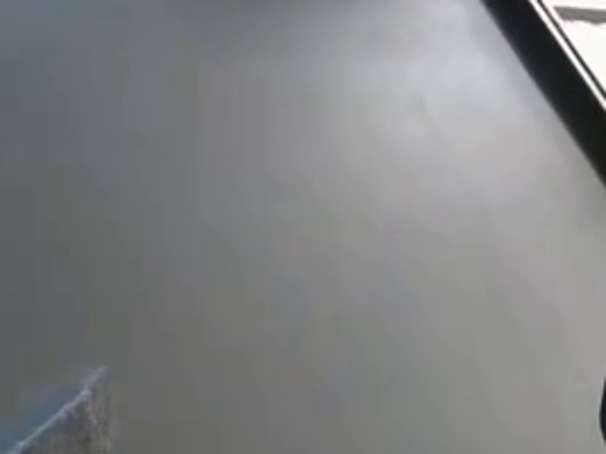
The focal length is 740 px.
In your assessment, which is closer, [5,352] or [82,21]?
[5,352]

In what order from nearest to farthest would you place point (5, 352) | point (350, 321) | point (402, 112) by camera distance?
point (5, 352), point (350, 321), point (402, 112)

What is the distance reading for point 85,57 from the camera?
0.33 m

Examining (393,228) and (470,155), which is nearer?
(393,228)

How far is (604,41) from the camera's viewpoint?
246.5 cm

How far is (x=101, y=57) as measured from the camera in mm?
335

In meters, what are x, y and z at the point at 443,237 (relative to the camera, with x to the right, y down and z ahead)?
(0.070, 0.005, 0.371)

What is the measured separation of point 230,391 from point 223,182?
3.82 inches

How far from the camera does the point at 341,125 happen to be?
382 millimetres

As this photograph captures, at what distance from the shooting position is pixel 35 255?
26.8cm

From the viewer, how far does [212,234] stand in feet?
1.01

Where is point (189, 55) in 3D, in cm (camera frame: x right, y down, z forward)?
(-5.4, -8.1, 36.1)

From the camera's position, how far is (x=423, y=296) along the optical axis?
343mm

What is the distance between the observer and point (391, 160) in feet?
1.26

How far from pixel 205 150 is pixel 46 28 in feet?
0.29

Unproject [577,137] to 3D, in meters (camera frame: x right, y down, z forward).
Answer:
(0.174, -0.056, 0.474)

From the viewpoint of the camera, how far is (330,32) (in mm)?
420

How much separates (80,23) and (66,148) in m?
0.07

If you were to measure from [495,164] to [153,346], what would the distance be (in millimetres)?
238

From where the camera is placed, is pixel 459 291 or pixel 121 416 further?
pixel 459 291

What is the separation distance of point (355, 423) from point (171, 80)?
0.17 meters

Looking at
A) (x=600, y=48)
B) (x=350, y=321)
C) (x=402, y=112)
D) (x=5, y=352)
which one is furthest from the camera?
(x=600, y=48)

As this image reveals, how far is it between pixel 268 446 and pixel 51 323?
8.9 centimetres
